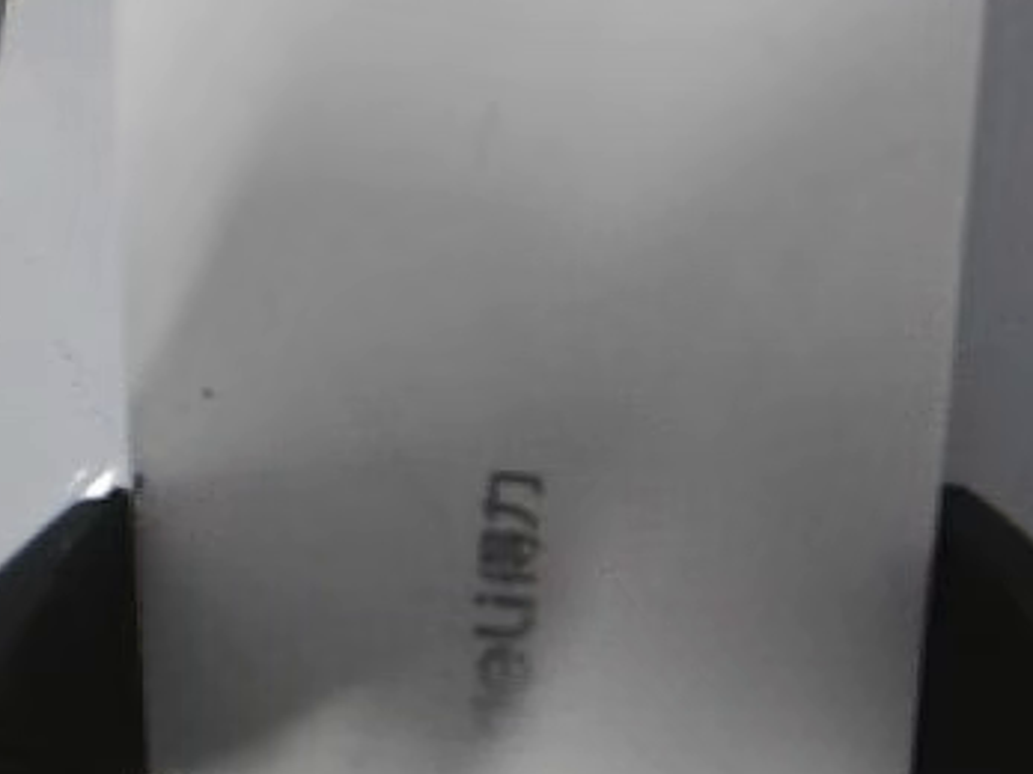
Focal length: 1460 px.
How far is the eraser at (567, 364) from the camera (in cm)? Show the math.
Actual size ~ 6.0 cm
Opposite edges: (129, 364), (951, 364)
Size in pixels = 951 - 129 = 822 px
Distance = focal length * actual size / size in pixels = 1460 * 6.0 / 822 = 10.7 cm
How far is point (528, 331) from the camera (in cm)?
10.4
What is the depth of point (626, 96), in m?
0.101
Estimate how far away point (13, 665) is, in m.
0.089
